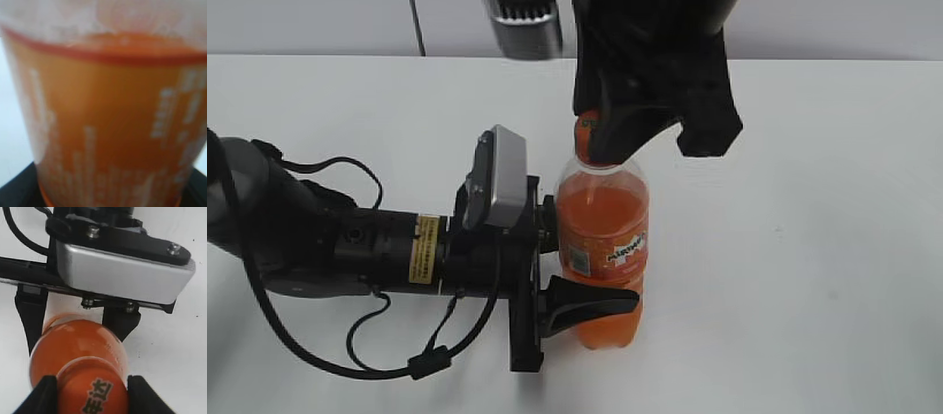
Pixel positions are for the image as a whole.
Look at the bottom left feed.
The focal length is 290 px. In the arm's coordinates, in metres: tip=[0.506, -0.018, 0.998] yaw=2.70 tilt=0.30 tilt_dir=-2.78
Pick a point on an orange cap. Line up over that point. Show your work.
Orange cap: pixel (93, 406)
Spot straight below the gripper: (93, 398)
Offset right in the image ≈ -0.003 m
Offset up in the image ≈ 0.002 m
Image right, in the arm's axes = (cos(yaw), sin(yaw)) = (cos(2.70), sin(2.70)) = (-0.904, 0.427)
Image up, in the arm's axes = (-sin(yaw), cos(yaw)) = (-0.427, -0.904)
Move = offset right × image right + offset up × image up = -0.003 × (-0.904, 0.427) + 0.002 × (-0.427, -0.904) = (0.002, -0.003) m
New position = tip + move = (0.506, -0.018) + (0.002, -0.003) = (0.508, -0.021) m
Length of the move = √(0.002² + (-0.003)²) = 0.004 m
Lined up before moving (within 0.02 m)? 0.004 < 0.02, so yes
